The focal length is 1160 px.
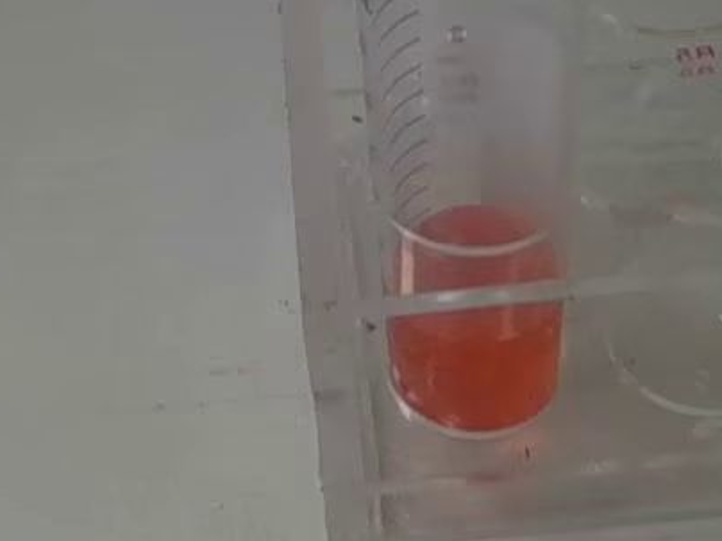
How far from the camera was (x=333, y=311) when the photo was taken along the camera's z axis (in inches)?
9.44

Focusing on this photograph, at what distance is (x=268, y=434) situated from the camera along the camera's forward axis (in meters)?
0.227

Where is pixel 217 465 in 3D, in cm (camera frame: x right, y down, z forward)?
(-2.8, 3.7, 22.4)

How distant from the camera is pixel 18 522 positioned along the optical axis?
0.718ft

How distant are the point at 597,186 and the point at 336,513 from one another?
93mm

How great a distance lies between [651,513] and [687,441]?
0.016 metres

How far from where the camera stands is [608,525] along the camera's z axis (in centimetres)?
21.4

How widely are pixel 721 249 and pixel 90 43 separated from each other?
159 millimetres

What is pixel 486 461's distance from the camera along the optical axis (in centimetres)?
22.0

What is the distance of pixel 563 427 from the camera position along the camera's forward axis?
0.224 metres

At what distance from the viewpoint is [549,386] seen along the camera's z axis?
0.215 metres

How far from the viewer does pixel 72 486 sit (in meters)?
0.222

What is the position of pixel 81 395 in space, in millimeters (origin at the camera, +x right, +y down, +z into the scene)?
(-57, 25, 232)

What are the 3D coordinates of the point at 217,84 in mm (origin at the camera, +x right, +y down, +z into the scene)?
(-35, -45, 277)

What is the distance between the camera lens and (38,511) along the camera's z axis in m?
0.219
